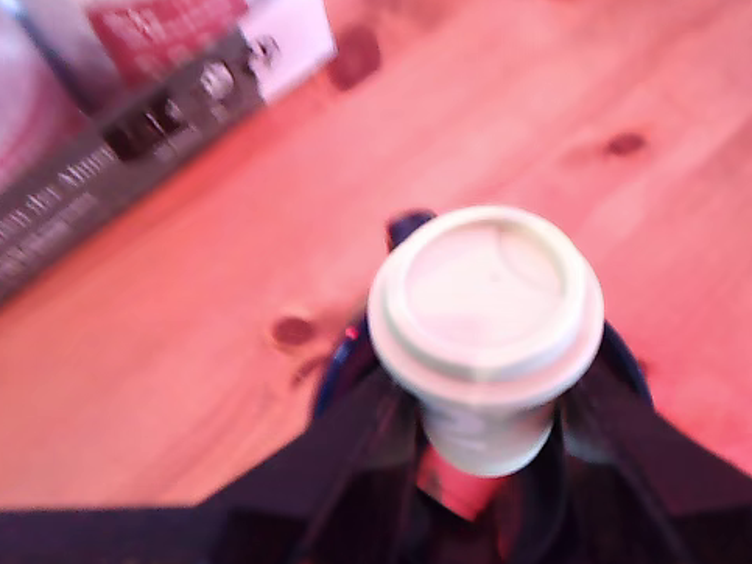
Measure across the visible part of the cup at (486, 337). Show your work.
Real span ≈ 3.3 cm
Endpoints: (406, 388), (592, 271)
Apparent span = √((592 - 406)² + (388 - 271)²) = 220 px
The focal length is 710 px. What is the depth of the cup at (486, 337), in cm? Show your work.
Depth = focal length × real span / apparent span = 710 × 3.3 / 220 = 10.7 cm
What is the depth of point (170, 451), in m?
0.253
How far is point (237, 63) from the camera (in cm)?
29.3
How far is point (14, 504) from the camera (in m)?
0.244
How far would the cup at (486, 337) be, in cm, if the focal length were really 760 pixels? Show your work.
Depth = focal length × real span / apparent span = 760 × 3.3 / 220 = 11.4 cm
